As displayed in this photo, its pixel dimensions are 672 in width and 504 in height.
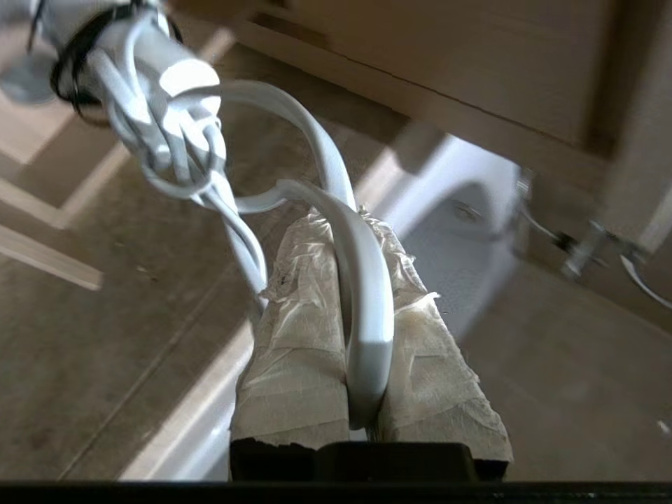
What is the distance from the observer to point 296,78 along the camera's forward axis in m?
0.621

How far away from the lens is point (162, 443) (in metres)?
0.486

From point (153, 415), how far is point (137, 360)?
0.233 feet

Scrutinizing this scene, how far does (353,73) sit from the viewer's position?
19.81 inches

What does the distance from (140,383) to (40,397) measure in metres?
0.154

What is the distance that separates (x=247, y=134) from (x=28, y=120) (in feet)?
0.905

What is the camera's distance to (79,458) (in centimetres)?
49.8

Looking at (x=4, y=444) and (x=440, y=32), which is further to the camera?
(x=4, y=444)

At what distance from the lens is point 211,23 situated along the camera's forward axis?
0.554 meters

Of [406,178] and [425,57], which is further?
[406,178]

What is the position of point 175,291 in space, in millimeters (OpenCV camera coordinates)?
(-199, 48, 549)

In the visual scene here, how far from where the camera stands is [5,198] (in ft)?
1.521

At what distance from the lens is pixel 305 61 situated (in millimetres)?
557

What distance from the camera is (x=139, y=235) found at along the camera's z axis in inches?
23.83

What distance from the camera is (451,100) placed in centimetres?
42.6

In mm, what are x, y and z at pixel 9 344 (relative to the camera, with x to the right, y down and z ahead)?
(-459, 130, 604)

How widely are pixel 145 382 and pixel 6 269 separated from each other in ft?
1.159

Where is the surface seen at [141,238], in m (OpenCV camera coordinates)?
(-0.265, -0.019, 0.602)

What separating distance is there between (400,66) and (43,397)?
22.55 inches

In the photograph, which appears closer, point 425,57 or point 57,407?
point 425,57

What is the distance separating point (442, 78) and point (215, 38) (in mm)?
308
